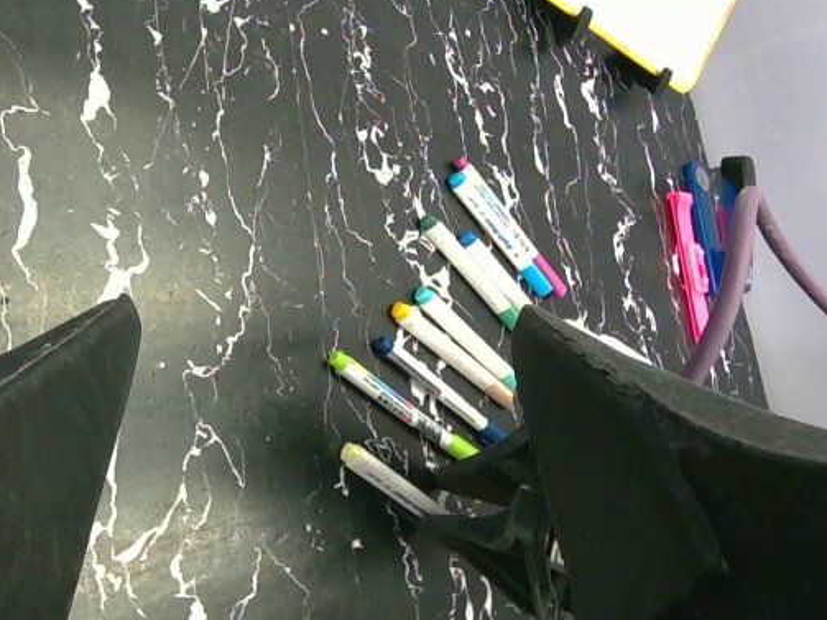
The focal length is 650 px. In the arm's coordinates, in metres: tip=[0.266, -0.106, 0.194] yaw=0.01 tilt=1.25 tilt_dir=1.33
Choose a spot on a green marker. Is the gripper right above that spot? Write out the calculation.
Green marker: pixel (346, 365)
Where the gripper would land: (75, 364)
Offset right in the picture ~ 0.146 m
Offset up in the picture ~ 0.009 m
Picture right, in the arm's axes = (cos(yaw), sin(yaw)) = (cos(0.01), sin(0.01)) = (1.000, 0.010)
Picture up, in the arm's axes = (-sin(yaw), cos(yaw)) = (-0.010, 1.000)
Move = offset right * picture right + offset up * picture up = 0.146 * (1.000, 0.010) + 0.009 * (-0.010, 1.000) = (0.146, 0.010) m
Goal = tip + move = (0.266, -0.106) + (0.146, 0.010) = (0.412, -0.096) m
Length of the move = sqrt(0.146**2 + 0.010**2) = 0.146 m
Lined up (within 0.02 m)? 0.146 >= 0.02, so no
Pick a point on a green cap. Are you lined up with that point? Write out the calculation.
Green cap: pixel (459, 446)
Where the gripper would land: (75, 364)
Offset right in the picture ~ 0.235 m
Offset up in the picture ~ -0.036 m
Picture right, in the arm's axes = (cos(yaw), sin(yaw)) = (cos(0.01), sin(0.01)) = (1.000, 0.010)
Picture up, in the arm's axes = (-sin(yaw), cos(yaw)) = (-0.010, 1.000)
Move = offset right * picture right + offset up * picture up = 0.235 * (1.000, 0.010) + (-0.036) * (-0.010, 1.000) = (0.235, -0.034) m
Goal = tip + move = (0.266, -0.106) + (0.235, -0.034) = (0.501, -0.140) m
Length of the move = sqrt(0.235**2 + (-0.034)**2) = 0.237 m
Lined up (within 0.02 m)? 0.237 >= 0.02, so no
